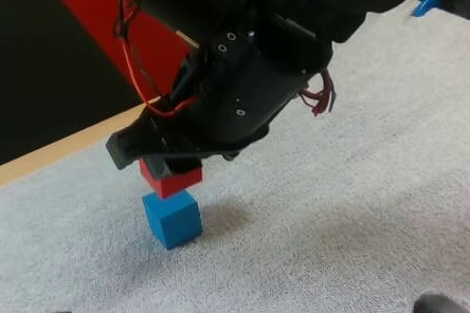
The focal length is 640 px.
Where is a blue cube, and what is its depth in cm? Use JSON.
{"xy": [174, 217], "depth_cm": 59.3}
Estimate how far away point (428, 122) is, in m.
0.711
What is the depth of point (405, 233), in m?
0.587
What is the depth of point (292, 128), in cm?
73.8
